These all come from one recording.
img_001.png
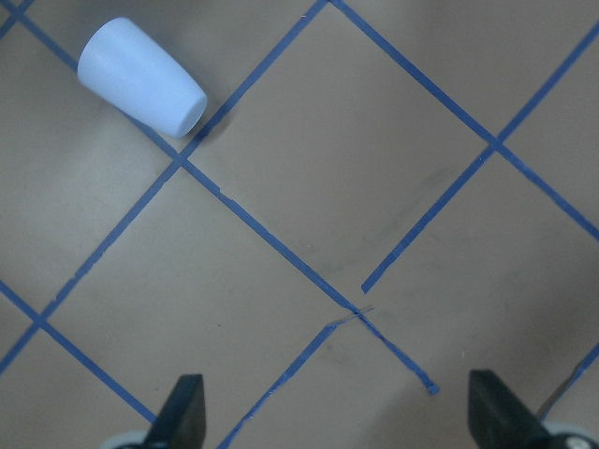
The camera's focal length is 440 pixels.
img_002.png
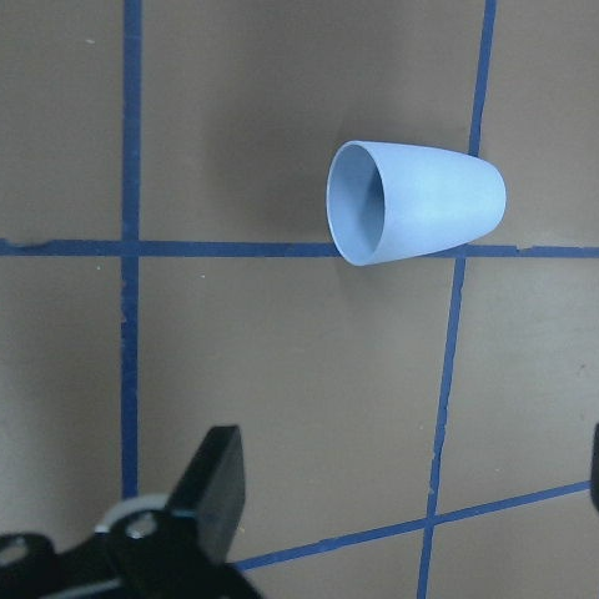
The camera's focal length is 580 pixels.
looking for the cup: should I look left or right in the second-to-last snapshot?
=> Left.
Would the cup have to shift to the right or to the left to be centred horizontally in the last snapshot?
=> Left.
